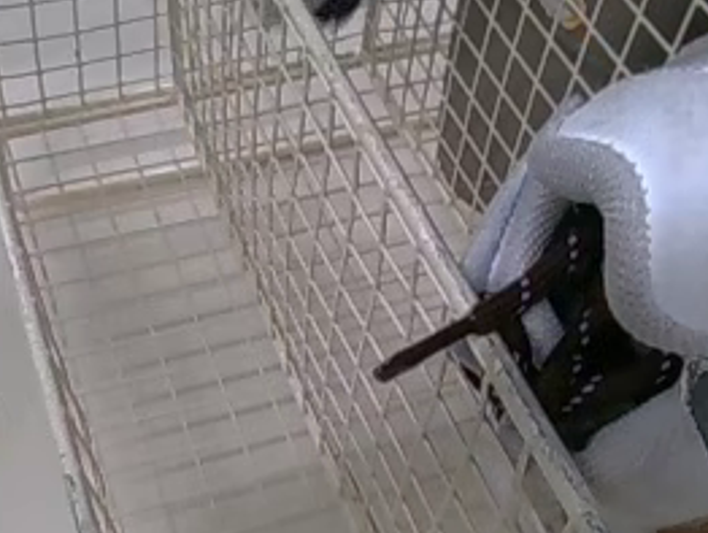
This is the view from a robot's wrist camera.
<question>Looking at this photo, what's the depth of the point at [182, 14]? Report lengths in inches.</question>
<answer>Roughly 13.9 inches from the viewpoint.</answer>
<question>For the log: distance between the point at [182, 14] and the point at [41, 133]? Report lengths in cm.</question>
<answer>About 7.4 centimetres, straight-line.</answer>
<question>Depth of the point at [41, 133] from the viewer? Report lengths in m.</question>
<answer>Estimated at 0.386 metres.</answer>
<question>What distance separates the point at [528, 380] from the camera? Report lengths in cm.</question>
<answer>That's 16.5 centimetres.</answer>
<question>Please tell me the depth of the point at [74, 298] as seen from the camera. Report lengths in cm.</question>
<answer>33.9 centimetres.</answer>
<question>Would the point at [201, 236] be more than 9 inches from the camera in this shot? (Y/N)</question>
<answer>Y</answer>
